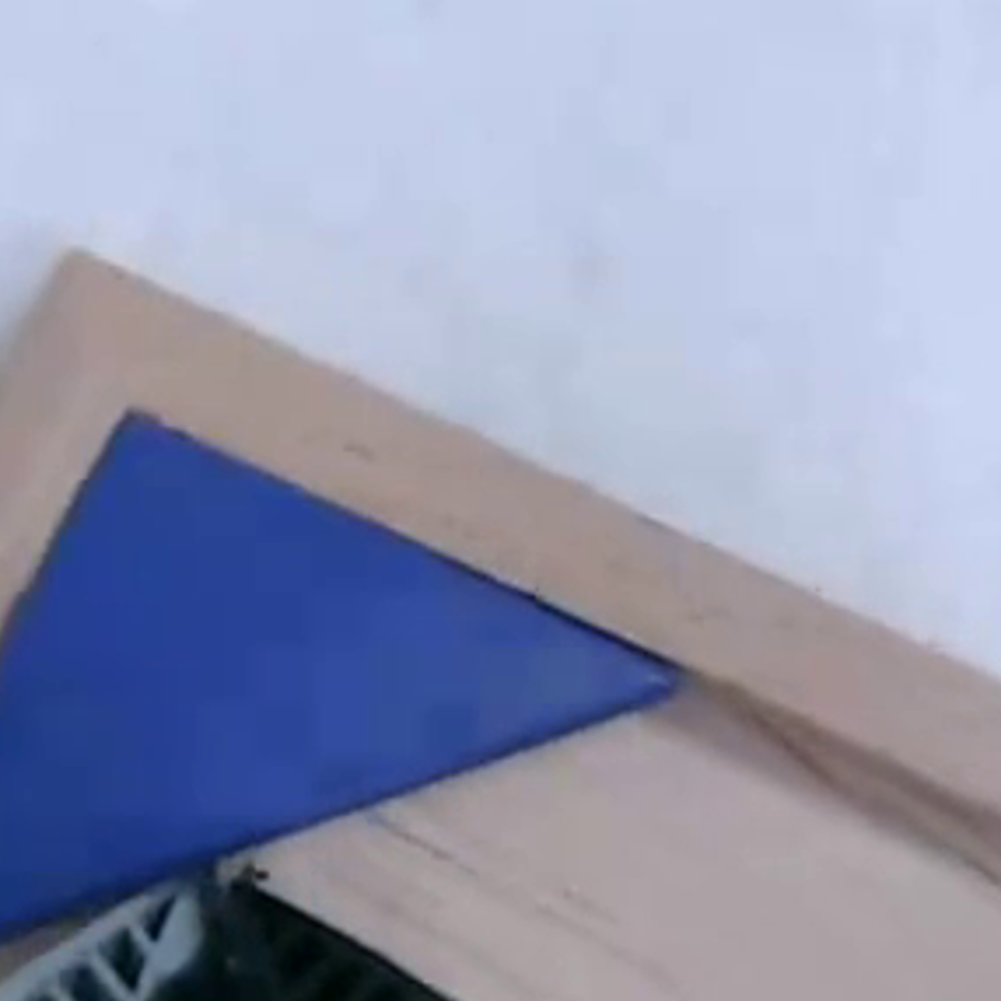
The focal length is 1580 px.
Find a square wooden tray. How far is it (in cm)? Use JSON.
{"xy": [943, 733], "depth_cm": 13.1}
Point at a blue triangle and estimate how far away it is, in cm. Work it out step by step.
Location: (211, 687)
Edge pixels: (115, 431), (266, 842)
Apparent size = √((266 - 115)² + (842 - 431)²) = 438 px
Actual size ≈ 3.5 cm
Distance from the camera = focal length · actual size / apparent size = 1580 · 3.5 / 438 = 12.6 cm
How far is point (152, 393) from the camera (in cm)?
12.7
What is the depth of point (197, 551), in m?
0.12
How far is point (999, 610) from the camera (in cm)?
13.2
